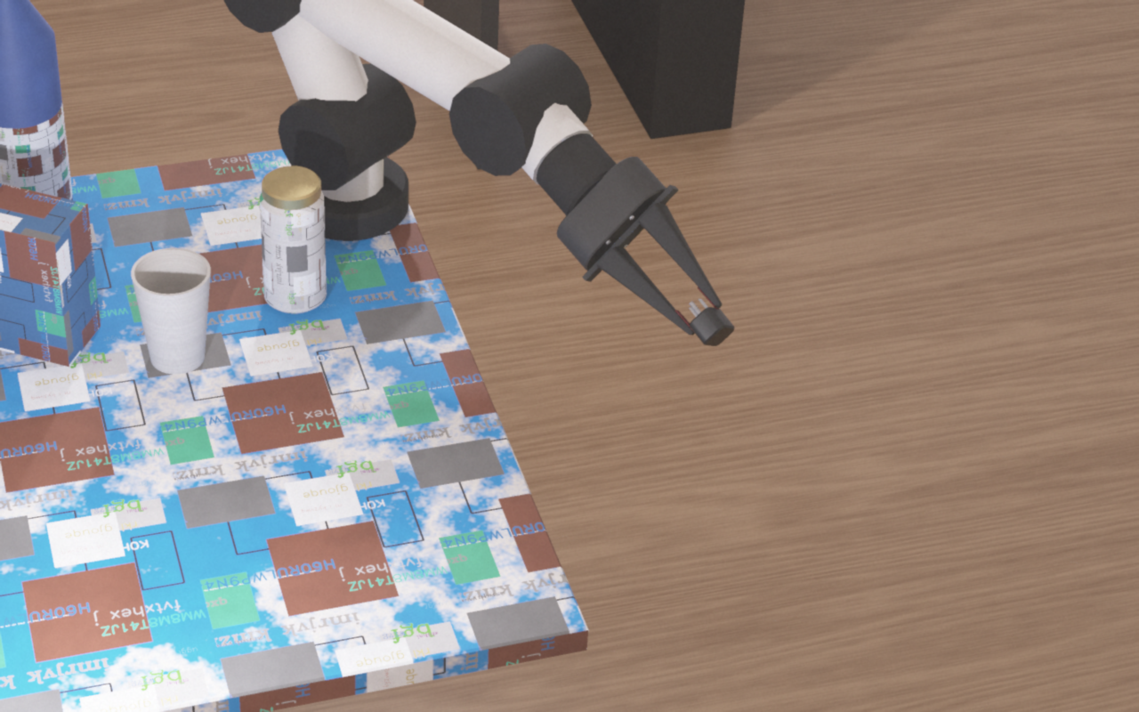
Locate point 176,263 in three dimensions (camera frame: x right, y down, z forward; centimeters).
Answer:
(-38.4, -9.0, 229.7)

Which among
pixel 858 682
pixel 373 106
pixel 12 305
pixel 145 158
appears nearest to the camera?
pixel 12 305

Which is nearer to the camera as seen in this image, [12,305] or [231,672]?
[231,672]

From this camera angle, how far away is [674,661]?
333.2 cm

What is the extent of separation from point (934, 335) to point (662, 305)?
5.655ft

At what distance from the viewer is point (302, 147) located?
244.6cm

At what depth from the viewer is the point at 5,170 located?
2.383 meters

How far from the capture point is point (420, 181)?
420.4 centimetres

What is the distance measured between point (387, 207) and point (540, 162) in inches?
9.13

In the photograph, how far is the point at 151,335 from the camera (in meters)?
2.279

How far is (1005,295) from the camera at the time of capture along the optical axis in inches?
158.38

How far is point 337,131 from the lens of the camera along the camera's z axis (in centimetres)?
239.9

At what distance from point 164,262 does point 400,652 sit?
0.500m

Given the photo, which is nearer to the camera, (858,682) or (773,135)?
(858,682)

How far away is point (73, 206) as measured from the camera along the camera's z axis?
2.258 meters

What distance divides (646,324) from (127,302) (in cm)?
163.1

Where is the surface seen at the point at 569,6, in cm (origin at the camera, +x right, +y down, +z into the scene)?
(0.1, -69.7, 468.7)
